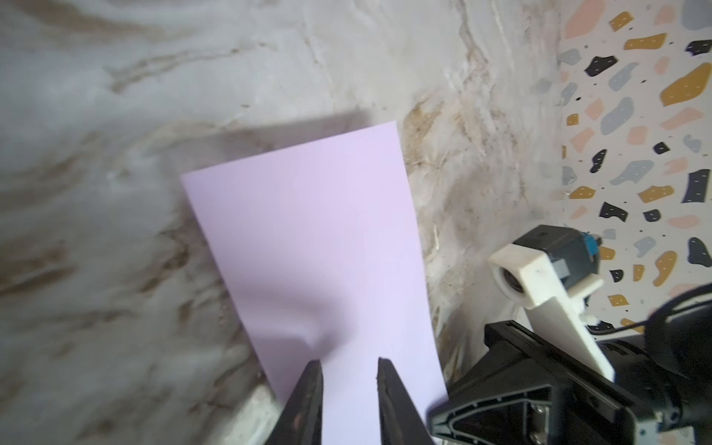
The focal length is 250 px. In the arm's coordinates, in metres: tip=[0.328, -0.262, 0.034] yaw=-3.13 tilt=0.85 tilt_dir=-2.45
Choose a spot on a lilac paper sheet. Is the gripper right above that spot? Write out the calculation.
Lilac paper sheet: pixel (305, 212)
Going straight down, the gripper lands at: (315, 358)
Gap right in the image ≈ -0.006 m
Gap up in the image ≈ 0.060 m
Image right, in the arm's axes = (cos(yaw), sin(yaw)) = (cos(-3.13), sin(-3.13)) = (-1.000, -0.012)
Image up, in the arm's axes = (-sin(yaw), cos(yaw)) = (0.012, -1.000)
Move = gap right * image right + gap up * image up = -0.006 * (-1.000, -0.012) + 0.060 * (0.012, -1.000) = (0.007, -0.060) m
Goal = tip + move = (0.328, -0.262) + (0.007, -0.060) = (0.335, -0.322) m
Distance to move = sqrt(0.007^2 + (-0.060)^2) = 0.060 m
Lined up (within 0.02 m)? 0.060 >= 0.02, so no
